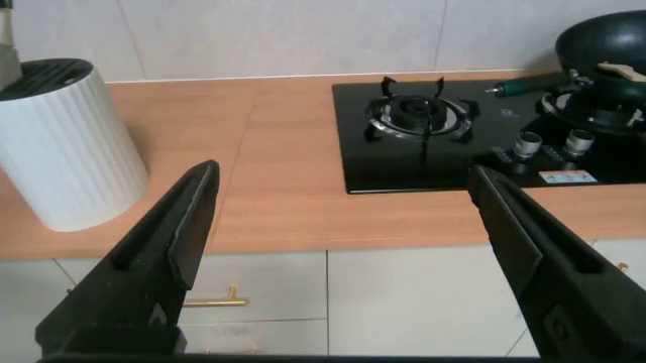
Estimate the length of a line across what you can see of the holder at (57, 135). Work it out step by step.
True size ≈ 23.2 cm
Endpoints: (21, 63), (102, 223)
Size in pixels = √((102 − 21)² + (223 − 63)²) = 179 px
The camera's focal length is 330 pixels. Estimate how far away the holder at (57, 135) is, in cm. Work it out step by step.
Distance = focal length × true size ÷ size in pixels = 330 × 23.2 ÷ 179 = 42.8 cm
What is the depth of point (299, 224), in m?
0.457
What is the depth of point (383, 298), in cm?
53.9
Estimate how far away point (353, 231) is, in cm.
44.6
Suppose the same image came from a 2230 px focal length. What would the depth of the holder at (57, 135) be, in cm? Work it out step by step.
Distance = focal length × true size ÷ size in pixels = 2230 × 23.2 ÷ 179 = 289.0 cm
